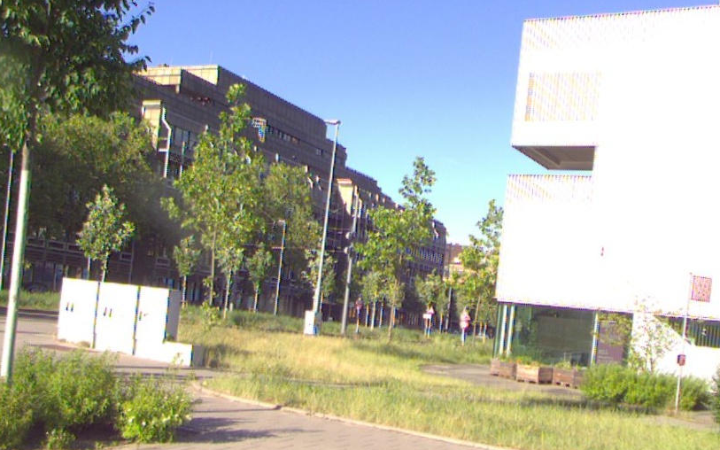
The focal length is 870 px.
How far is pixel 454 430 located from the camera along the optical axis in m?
9.94

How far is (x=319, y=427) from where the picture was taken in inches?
381

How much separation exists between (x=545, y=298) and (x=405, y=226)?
641cm

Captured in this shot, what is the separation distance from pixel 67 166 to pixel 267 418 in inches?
2531

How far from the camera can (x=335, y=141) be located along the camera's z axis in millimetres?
35578

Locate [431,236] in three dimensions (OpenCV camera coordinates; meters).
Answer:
(3.04, 0.48, 36.72)

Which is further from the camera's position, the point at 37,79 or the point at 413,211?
the point at 413,211

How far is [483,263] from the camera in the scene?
151 feet

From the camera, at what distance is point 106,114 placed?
8620 mm

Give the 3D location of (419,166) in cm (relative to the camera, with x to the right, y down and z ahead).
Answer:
(254, -230, 3771)

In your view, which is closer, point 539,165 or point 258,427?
point 258,427

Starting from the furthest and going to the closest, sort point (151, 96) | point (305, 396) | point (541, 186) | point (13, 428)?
point (541, 186) > point (305, 396) > point (151, 96) > point (13, 428)

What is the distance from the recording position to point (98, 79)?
8330mm

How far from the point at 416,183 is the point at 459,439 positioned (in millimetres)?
27624

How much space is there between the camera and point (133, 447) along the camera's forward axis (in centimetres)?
751

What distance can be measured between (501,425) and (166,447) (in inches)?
183

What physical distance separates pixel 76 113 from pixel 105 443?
2956mm

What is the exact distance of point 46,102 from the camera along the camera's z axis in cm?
828

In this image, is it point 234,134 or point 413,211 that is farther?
point 413,211

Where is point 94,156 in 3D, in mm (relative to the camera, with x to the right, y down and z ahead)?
(-22346, -5409, 75162)

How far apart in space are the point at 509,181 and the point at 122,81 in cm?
2824

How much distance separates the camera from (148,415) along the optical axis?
24.8 feet

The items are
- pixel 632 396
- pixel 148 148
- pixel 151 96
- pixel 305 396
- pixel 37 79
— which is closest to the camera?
pixel 37 79
